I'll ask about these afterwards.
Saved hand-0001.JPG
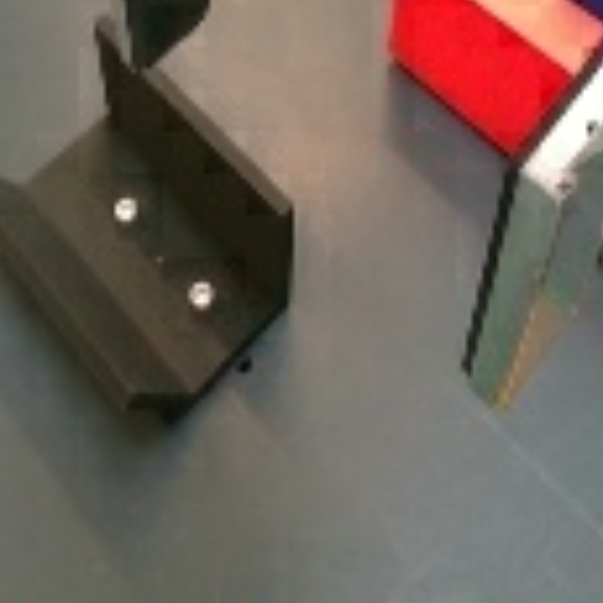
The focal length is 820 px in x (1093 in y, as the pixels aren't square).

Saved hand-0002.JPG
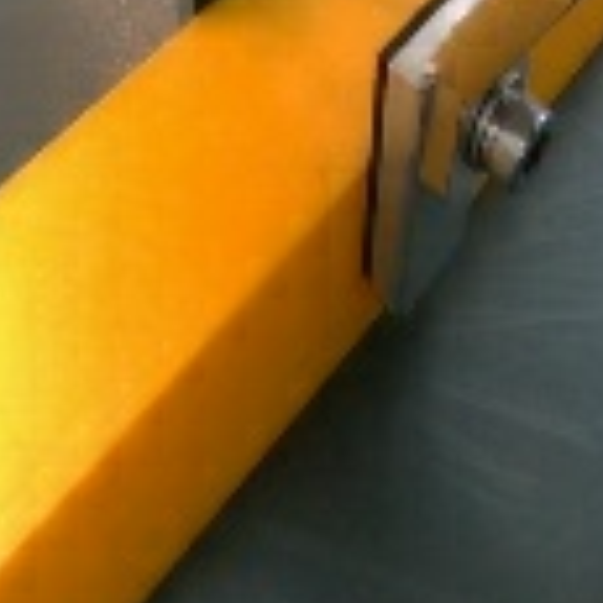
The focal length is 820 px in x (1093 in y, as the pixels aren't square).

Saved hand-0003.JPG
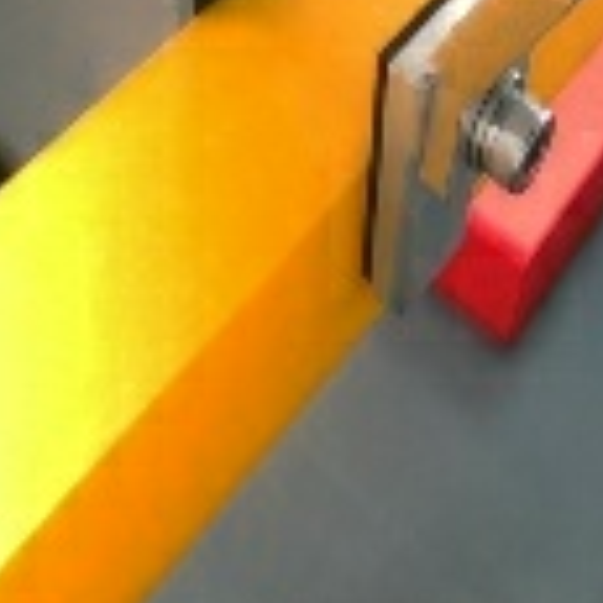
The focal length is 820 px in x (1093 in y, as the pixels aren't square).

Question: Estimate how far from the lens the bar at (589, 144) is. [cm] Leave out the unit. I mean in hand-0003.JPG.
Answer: 39.7

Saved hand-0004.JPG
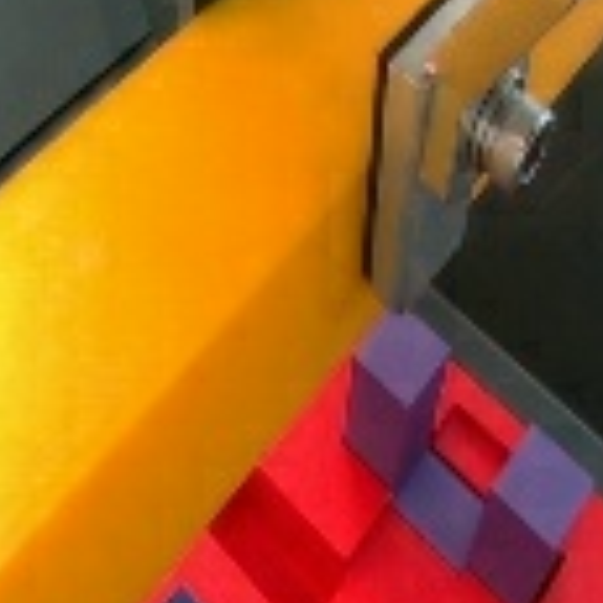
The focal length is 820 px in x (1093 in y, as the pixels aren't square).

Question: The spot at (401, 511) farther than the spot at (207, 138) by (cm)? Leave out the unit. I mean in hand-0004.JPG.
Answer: 26.1

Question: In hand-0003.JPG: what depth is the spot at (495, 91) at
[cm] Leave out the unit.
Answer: 11.7

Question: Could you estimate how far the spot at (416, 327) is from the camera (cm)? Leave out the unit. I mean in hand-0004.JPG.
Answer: 35.4

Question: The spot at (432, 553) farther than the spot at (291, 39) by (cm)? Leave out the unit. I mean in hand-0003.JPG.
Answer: 21.3

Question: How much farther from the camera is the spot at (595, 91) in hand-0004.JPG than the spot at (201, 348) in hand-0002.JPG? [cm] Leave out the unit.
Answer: 26.4

